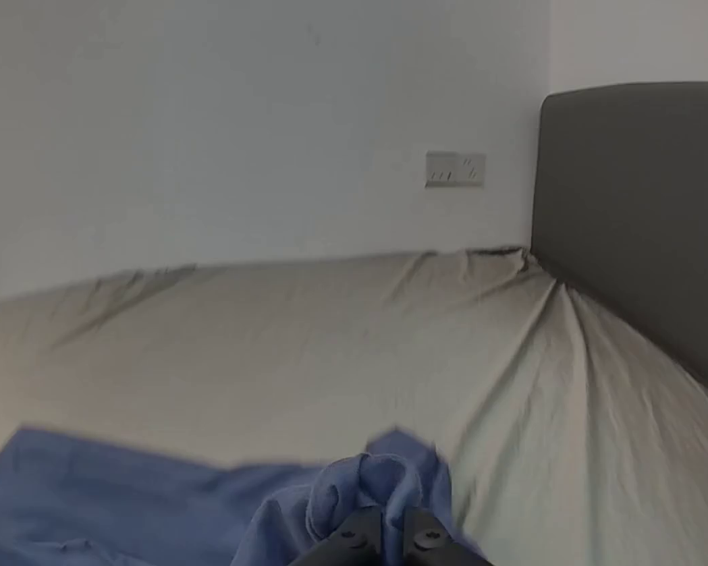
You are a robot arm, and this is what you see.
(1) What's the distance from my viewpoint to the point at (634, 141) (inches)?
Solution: It's about 23.3 inches away.
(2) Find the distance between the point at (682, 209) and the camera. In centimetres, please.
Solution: It's roughly 48.3 centimetres from the lens.
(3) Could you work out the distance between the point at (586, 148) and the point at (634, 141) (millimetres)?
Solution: Around 173 millimetres, point to point.
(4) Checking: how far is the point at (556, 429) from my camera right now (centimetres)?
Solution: Around 40.0 centimetres.
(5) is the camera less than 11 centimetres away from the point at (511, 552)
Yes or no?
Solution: no
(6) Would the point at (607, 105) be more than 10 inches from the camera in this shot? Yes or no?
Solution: yes
